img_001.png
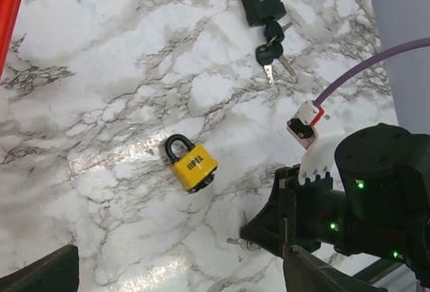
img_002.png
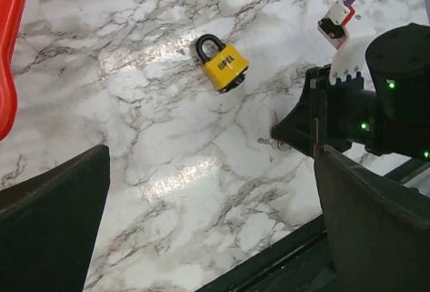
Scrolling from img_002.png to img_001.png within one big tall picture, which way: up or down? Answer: Up
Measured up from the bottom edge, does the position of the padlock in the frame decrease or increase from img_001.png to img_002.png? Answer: Increase
